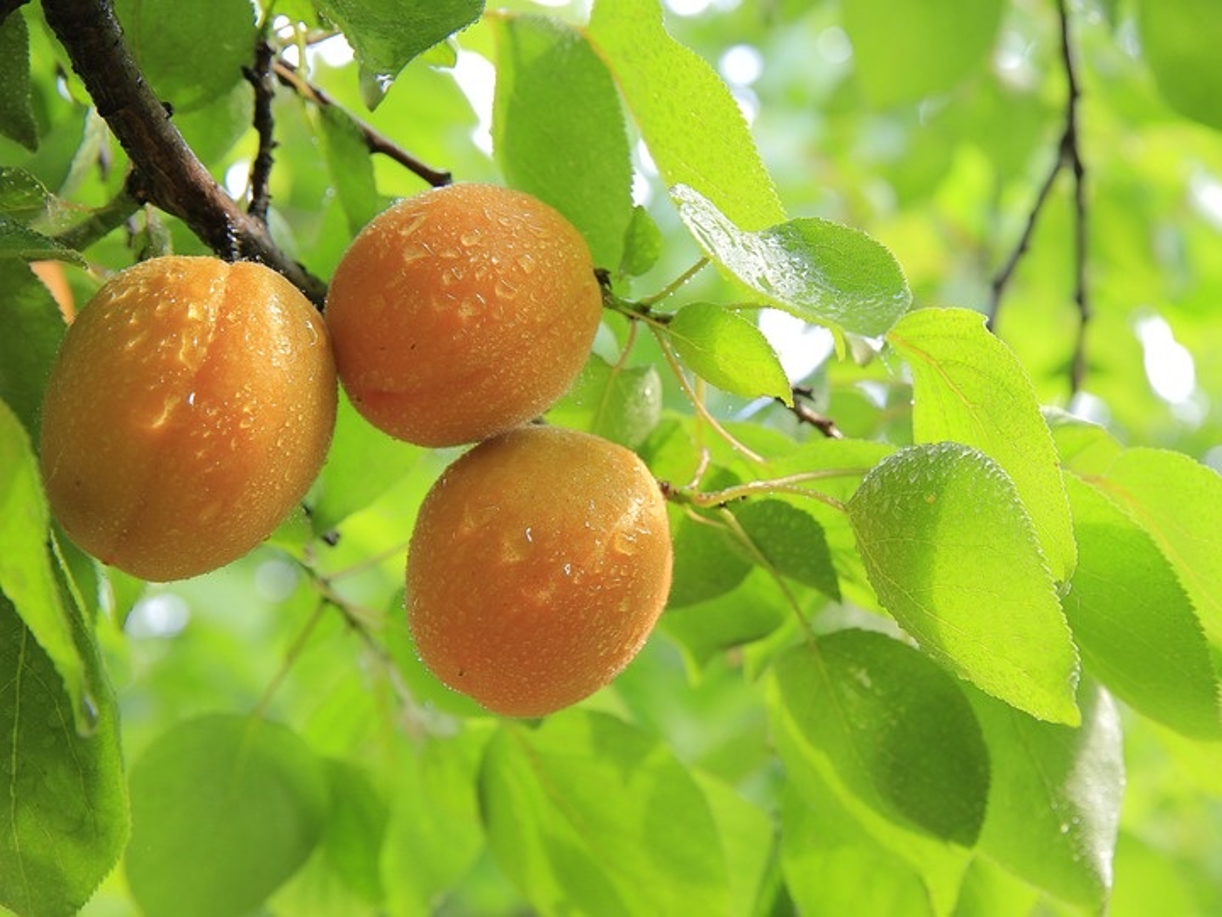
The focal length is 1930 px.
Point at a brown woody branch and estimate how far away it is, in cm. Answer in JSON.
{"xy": [362, 126], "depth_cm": 35.3}
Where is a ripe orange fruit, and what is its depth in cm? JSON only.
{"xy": [187, 413], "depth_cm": 26.1}
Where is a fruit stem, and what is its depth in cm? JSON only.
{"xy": [766, 489], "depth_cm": 31.9}
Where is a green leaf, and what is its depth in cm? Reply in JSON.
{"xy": [966, 573], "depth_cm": 27.1}
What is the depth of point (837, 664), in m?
0.331
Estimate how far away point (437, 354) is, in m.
0.278
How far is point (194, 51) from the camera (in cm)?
32.7
